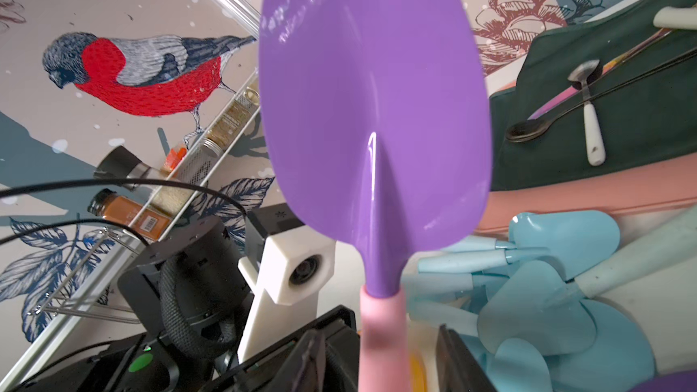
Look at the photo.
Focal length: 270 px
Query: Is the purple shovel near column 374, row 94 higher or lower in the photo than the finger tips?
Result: Higher
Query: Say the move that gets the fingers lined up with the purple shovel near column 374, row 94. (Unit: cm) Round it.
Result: Left: 0 centimeters, up: 8 centimeters
